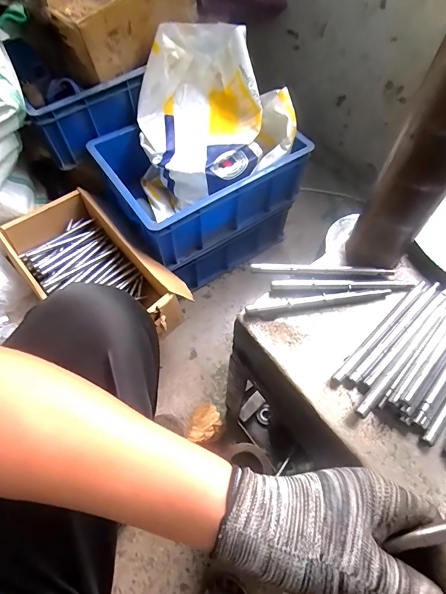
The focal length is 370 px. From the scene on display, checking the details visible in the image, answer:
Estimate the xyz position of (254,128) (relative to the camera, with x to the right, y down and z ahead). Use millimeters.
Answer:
(68, -362, 807)

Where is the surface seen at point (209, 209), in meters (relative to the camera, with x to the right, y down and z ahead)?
(-0.026, -0.171, 0.728)

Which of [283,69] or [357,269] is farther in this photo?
[283,69]

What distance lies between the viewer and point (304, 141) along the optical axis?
0.78 meters

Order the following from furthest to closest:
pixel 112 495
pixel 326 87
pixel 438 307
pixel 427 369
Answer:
pixel 326 87 → pixel 438 307 → pixel 427 369 → pixel 112 495

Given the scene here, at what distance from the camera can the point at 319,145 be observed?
118.6 centimetres

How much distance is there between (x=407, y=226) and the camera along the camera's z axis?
37.6 centimetres

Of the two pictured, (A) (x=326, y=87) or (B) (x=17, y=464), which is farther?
(A) (x=326, y=87)

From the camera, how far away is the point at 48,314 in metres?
0.37

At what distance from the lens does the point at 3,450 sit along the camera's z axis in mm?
258

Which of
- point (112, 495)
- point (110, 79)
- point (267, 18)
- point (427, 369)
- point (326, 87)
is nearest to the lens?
point (112, 495)

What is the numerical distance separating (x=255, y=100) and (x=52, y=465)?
77.9 cm

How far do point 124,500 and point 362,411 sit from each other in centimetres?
22.1

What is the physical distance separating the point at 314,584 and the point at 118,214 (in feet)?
2.76

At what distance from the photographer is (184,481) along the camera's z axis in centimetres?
25.0

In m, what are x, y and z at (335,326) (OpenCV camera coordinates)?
(0.123, 0.033, 0.407)

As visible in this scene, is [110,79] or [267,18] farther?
[267,18]

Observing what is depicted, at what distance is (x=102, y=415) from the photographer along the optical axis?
0.899 feet

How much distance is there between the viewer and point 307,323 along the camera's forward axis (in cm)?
41.0

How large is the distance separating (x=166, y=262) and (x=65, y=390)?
0.52m

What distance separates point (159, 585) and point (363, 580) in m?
0.58

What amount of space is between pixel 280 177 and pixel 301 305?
462mm

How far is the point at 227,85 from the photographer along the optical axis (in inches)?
33.18
